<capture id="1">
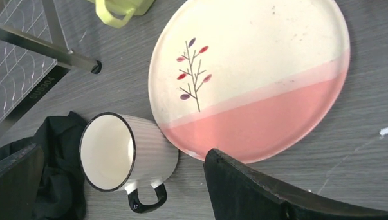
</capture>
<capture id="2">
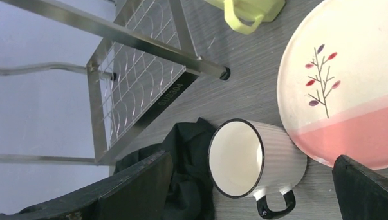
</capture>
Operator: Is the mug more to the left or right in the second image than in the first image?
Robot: right
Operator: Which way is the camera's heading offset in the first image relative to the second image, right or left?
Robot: right
